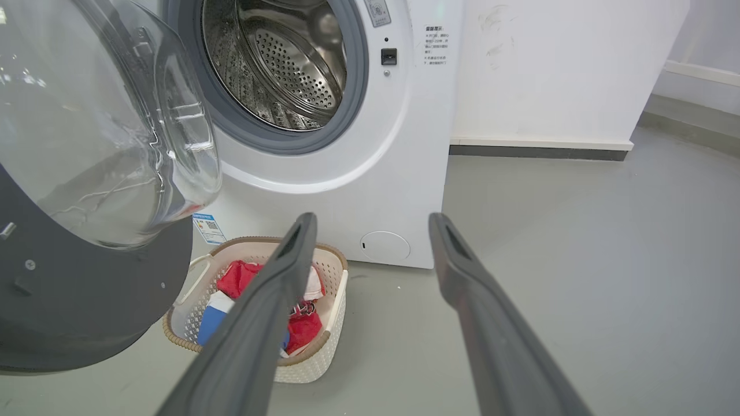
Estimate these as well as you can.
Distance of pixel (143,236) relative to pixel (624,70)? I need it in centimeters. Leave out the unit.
123.5
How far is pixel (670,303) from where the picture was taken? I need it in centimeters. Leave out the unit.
58.2
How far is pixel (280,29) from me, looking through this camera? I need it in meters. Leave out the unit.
0.761
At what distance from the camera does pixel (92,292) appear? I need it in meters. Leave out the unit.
0.186
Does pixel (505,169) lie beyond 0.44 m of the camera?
yes
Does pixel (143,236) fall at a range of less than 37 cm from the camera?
yes
